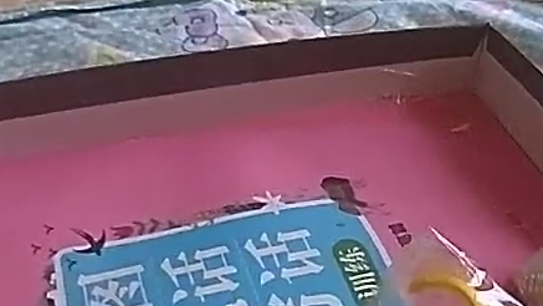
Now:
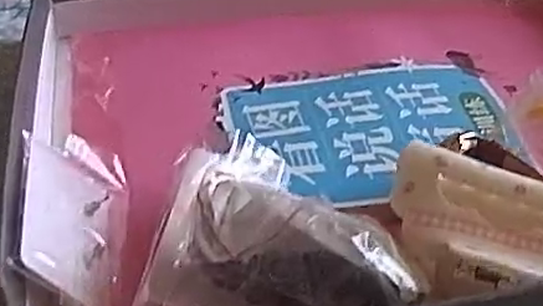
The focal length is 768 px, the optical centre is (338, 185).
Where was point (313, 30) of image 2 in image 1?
[167, 159]
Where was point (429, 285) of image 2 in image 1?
out of view
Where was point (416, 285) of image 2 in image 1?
out of view
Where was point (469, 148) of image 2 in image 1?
out of view
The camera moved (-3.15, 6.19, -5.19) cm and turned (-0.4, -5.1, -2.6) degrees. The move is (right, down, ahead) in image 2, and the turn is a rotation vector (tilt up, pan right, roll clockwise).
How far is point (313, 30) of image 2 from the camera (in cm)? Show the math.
Same point in image 1: (167, 159)
Lens distortion: small
Corrected for the turn = (167, 159) rotated by (0.4, 5.1, 2.6) degrees = (239, 148)
Parallax in y = 148 - 30 = 118 px
Pixels from centre = 148 - 185 = -37 px
Depth = (focal length × move down - pixels from centre × move ahead) / parallax = (768 × 6.19 - (-37) × (-5.19)) / 118 = (4753.92 - 192.03) / 118 = 4561.89 / 118 = 38.7 cm
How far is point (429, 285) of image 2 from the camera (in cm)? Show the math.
Same point in image 1: out of view, so can't triangulate
Depth by eye ≈ 23.6 cm
